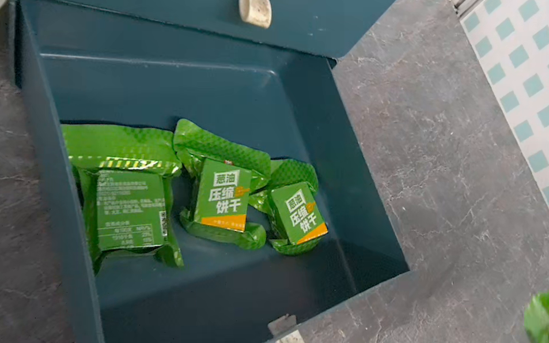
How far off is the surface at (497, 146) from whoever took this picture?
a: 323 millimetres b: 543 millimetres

b

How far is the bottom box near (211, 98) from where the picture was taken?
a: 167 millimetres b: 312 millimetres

b

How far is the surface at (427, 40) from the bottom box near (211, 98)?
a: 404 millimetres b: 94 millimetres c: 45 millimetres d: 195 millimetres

a

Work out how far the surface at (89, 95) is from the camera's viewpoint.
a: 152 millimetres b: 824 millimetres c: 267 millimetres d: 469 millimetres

c

